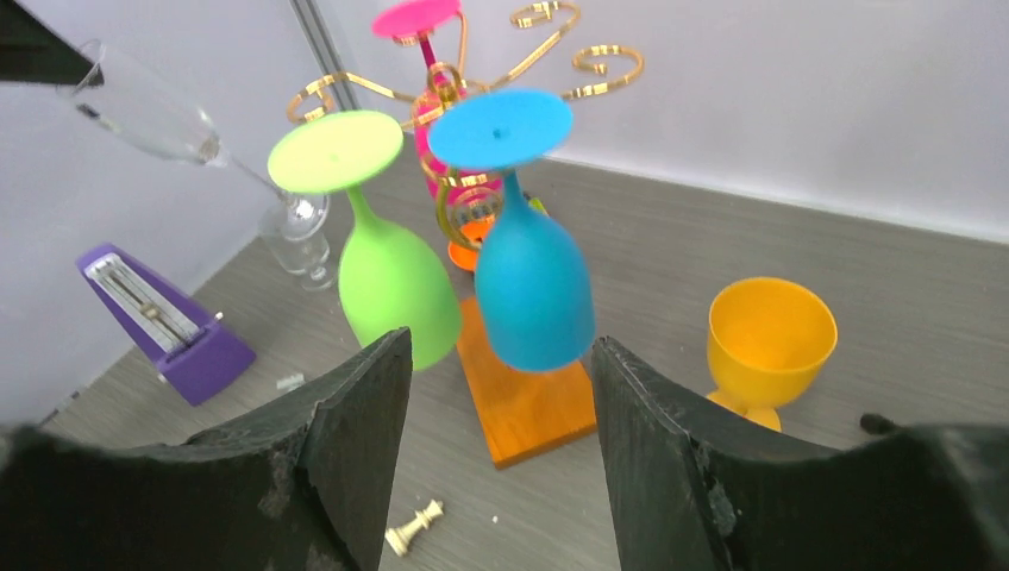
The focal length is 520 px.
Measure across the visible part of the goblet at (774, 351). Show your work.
True size ≈ 8.2 cm
Opposite edges: (709, 319), (816, 373)
Apparent size = √((816 − 709)² + (373 − 319)²) = 120 px
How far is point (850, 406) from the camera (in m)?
0.48
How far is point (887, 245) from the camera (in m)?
0.59
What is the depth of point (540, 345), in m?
0.34
